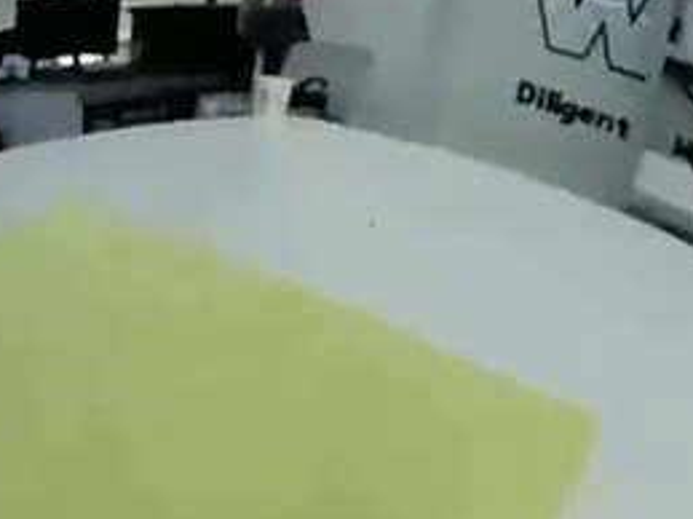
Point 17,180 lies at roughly 486 mm from the camera.
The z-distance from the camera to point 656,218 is 1827 mm.
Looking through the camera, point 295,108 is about 2226 mm away.
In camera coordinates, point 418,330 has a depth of 296 mm.
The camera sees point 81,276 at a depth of 289 mm.
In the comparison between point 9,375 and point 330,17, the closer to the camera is point 9,375.
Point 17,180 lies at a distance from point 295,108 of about 1820 mm.
